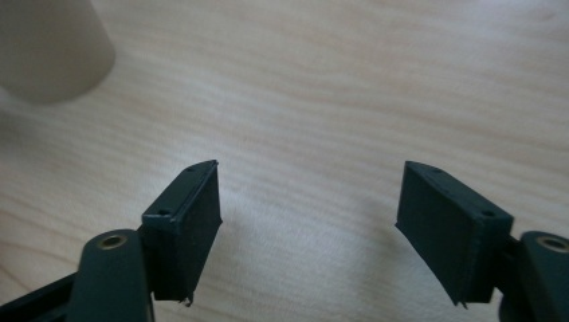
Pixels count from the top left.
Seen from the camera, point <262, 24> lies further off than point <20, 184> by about 4 cm.
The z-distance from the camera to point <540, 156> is 13 cm.
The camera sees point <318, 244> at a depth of 11 cm.
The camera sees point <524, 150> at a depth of 13 cm.
